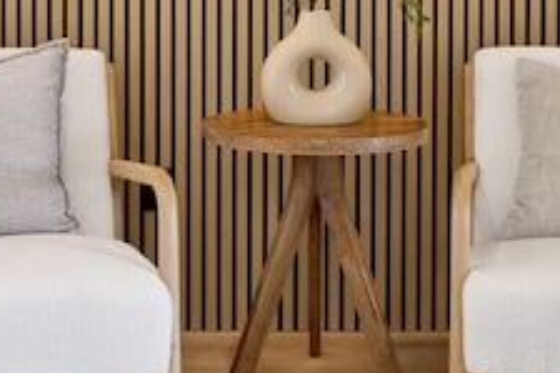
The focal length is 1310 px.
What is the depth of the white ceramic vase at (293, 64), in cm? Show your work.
Opposite edges: (316, 9), (316, 127)
Actual size ≈ 27.2 cm
Size in pixels = 127 - 9 = 118 px
Distance = focal length · actual size / size in pixels = 1310 · 27.2 / 118 = 302.0 cm
